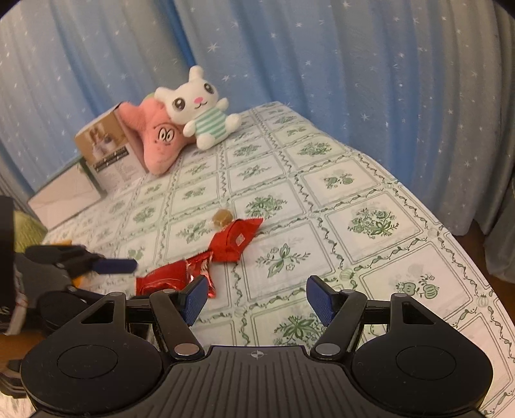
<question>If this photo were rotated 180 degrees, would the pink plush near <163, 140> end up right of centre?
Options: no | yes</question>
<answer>yes</answer>
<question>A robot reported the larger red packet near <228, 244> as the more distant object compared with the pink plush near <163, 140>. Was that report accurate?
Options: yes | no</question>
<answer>no</answer>
